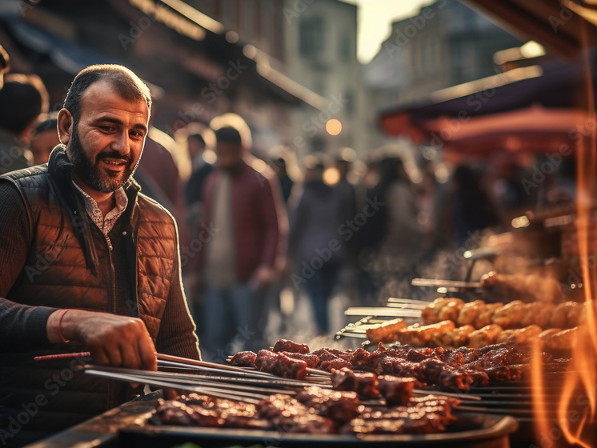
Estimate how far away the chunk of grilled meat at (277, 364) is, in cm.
287.1
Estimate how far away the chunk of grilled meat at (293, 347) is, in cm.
345.1
